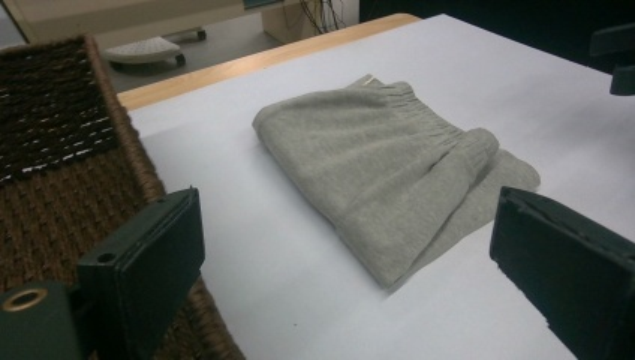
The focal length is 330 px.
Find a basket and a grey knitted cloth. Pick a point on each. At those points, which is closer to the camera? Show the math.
Basket: pixel (80, 182), depth ≈ 32.1 cm
Grey knitted cloth: pixel (402, 176), depth ≈ 28.3 cm
Compare the depths: 28.3 < 32.1
Closer to the camera: grey knitted cloth
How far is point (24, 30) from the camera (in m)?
1.102
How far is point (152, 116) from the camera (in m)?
0.411
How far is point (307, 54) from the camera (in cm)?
56.9
